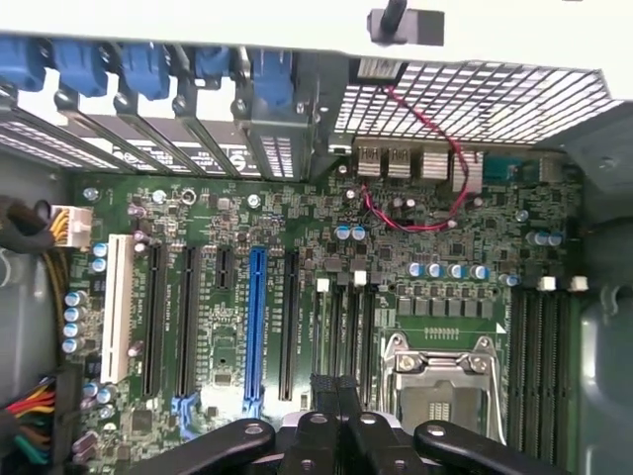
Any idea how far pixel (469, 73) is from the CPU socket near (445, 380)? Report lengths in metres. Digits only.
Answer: 0.182
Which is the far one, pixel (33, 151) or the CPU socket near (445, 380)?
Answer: CPU socket near (445, 380)
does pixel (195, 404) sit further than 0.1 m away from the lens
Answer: yes
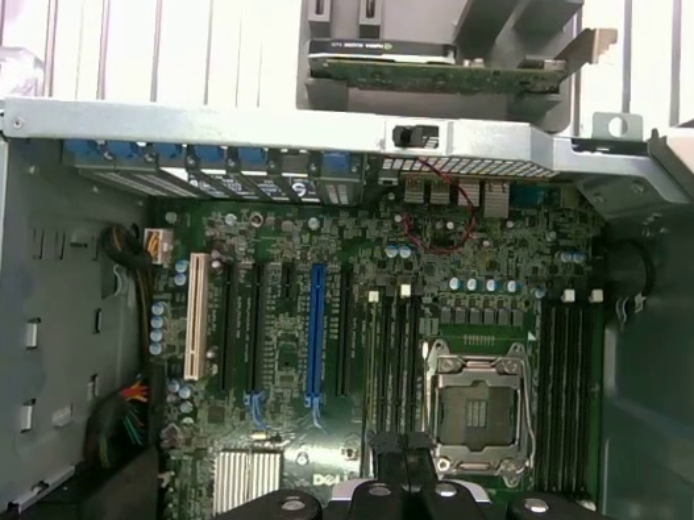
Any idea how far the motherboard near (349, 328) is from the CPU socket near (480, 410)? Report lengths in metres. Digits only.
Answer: 0.109
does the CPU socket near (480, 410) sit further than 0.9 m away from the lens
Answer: no
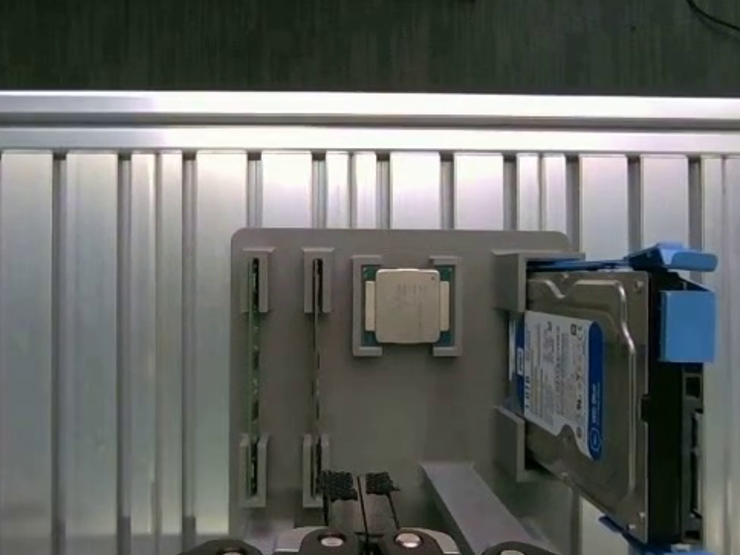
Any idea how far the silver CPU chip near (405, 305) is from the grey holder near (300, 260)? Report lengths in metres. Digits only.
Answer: 0.068
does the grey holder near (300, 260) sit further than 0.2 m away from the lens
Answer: yes
